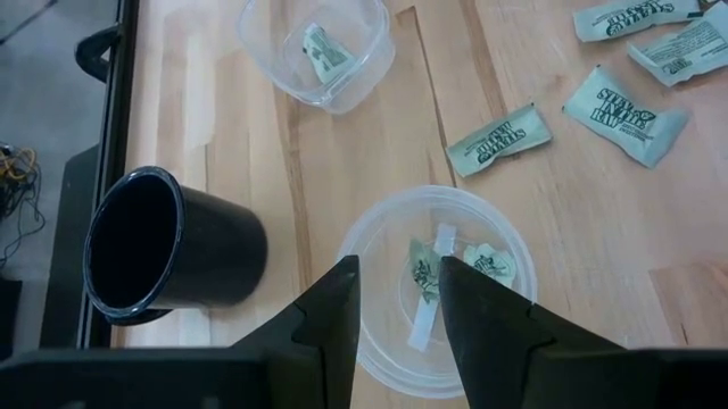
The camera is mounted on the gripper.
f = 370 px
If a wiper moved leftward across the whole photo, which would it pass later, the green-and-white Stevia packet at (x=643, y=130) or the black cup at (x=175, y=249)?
the black cup
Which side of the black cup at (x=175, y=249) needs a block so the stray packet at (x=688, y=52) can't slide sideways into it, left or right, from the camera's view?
right
